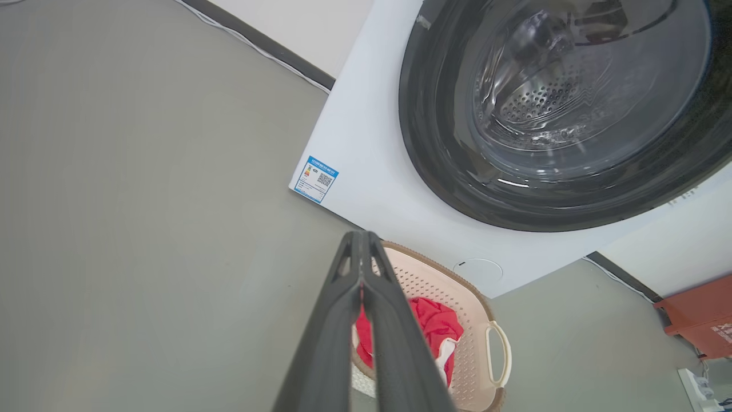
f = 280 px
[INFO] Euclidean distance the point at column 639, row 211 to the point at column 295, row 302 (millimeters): 647
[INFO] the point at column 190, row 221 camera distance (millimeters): 554
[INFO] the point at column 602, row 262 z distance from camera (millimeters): 1391
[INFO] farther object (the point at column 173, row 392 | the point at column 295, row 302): point at column 295, row 302
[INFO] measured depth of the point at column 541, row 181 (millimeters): 516
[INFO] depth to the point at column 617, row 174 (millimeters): 460
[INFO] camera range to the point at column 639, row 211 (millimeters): 476
